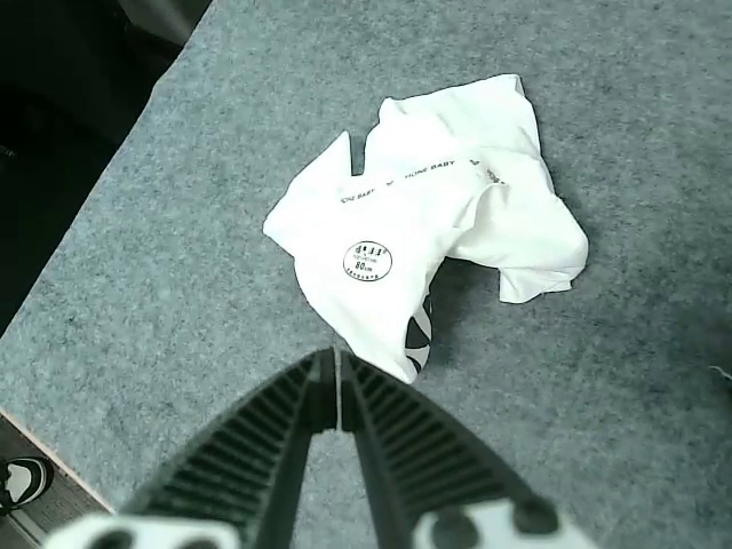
Between the point at (725, 317) and the point at (344, 174), the greater distance from the camera belongs to the point at (344, 174).
The distance between the lens and the white shirt @ (435, 217) is 268 mm.
Comparing the point at (62, 245) and the point at (402, 324), the more distant object is the point at (62, 245).
In the depth comparison of the point at (697, 357) and the point at (383, 404), the closer one is the point at (383, 404).
